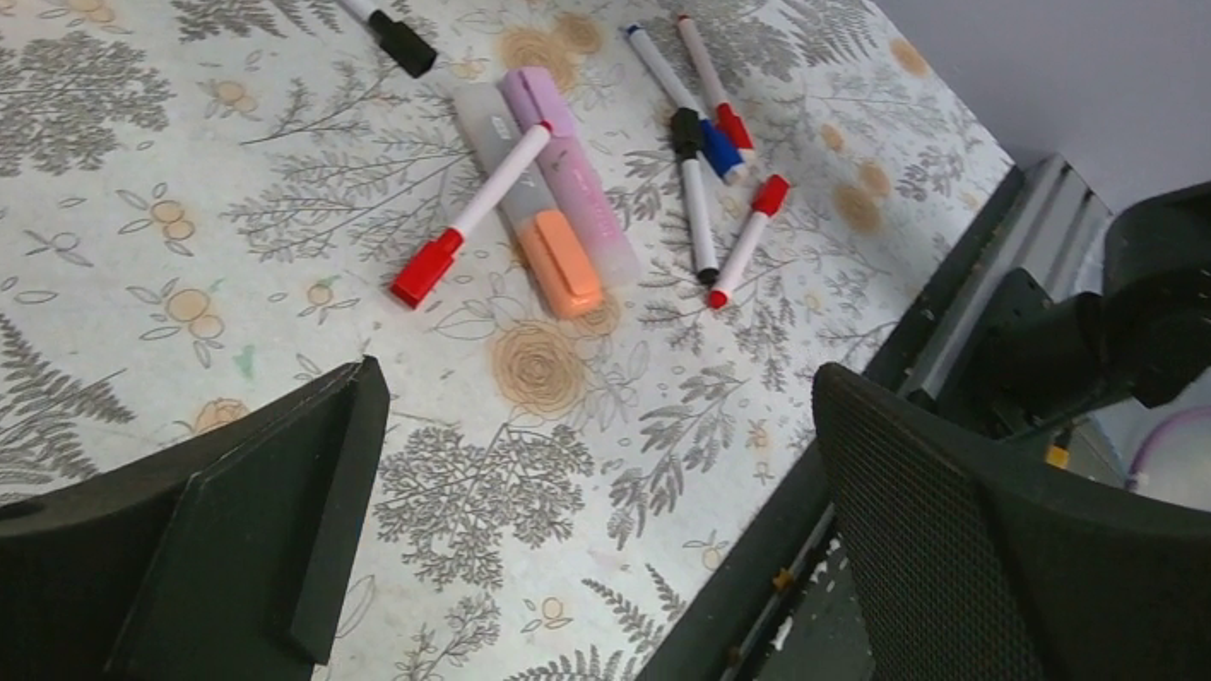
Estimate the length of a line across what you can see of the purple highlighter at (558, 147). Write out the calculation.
Real span ≈ 11.6 cm
Endpoints: (520, 69), (626, 285)
Span in pixels = √((626 - 520)² + (285 - 69)²) = 241 px
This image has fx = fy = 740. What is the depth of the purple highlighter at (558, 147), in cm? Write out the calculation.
Distance = focal length · real span / span in pixels = 740 · 11.6 / 241 = 35.6 cm
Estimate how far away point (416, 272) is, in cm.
27.9
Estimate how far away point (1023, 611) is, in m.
0.074
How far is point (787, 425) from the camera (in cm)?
35.1
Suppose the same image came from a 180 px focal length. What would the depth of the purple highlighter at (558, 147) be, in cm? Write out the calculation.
Distance = focal length · real span / span in pixels = 180 · 11.6 / 241 = 8.7 cm
